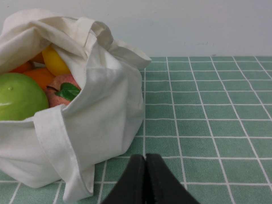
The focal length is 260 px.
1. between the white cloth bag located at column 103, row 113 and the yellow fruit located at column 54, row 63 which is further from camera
the yellow fruit
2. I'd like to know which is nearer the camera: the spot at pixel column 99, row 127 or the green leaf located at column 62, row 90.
the spot at pixel column 99, row 127
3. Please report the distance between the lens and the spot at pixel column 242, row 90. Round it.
18 inches
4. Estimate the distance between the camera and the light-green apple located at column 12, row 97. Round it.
11 inches
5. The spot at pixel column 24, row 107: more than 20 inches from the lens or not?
no
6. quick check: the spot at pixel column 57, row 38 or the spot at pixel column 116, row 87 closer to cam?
the spot at pixel column 116, row 87
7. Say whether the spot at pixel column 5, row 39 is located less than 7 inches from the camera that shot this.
no
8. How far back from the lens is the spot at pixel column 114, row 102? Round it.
11 inches
